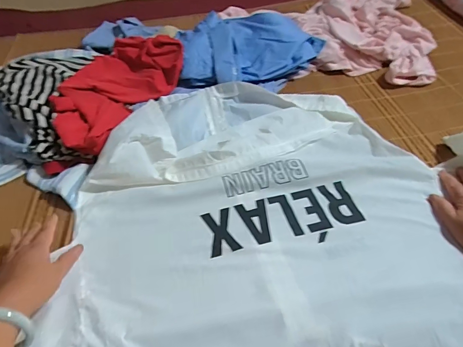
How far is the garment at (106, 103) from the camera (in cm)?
72.4
